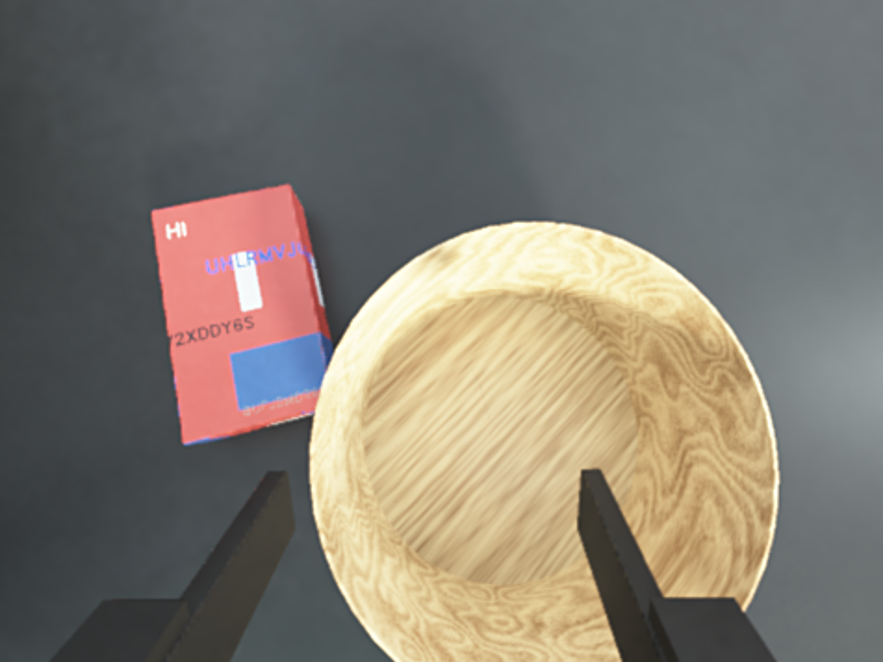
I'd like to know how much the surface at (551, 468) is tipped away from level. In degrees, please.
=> 0 deg
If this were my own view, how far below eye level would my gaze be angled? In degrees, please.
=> 80 deg
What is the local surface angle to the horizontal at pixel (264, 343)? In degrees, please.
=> 0 deg
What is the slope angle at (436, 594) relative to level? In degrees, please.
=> 87 deg
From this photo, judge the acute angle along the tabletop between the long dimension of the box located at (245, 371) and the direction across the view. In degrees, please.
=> 75 deg
